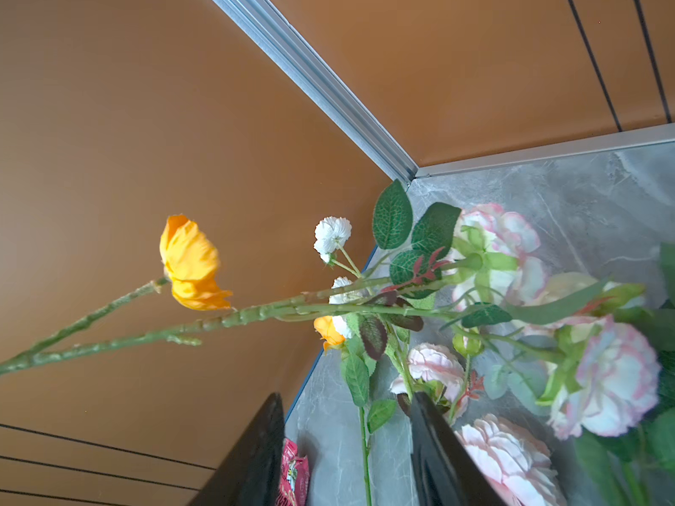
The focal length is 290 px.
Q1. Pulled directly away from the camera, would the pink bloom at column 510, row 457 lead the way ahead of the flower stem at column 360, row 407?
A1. no

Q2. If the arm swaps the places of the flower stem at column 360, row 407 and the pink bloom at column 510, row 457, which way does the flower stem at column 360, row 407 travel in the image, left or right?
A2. right

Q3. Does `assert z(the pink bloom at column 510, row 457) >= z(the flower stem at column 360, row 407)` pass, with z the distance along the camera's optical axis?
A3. no

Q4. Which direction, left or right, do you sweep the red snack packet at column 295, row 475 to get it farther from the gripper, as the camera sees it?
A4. left

